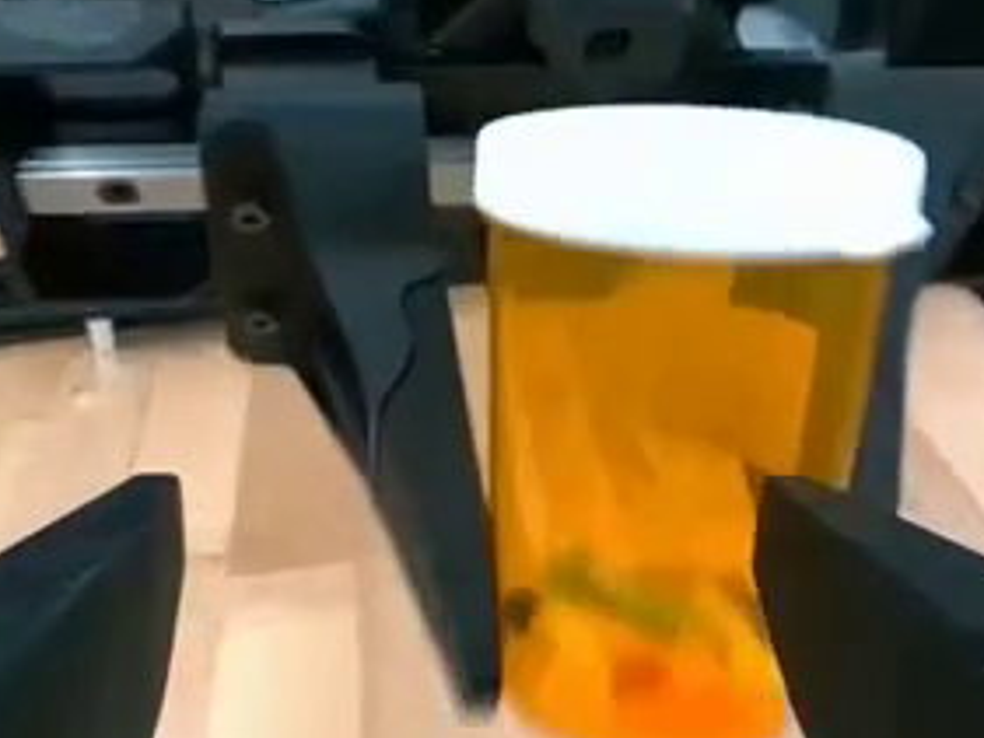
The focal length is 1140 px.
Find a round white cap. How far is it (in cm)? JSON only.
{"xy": [653, 180], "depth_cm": 11.0}
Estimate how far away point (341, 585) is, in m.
0.388
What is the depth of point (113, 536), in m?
0.088
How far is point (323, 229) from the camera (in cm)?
15.9
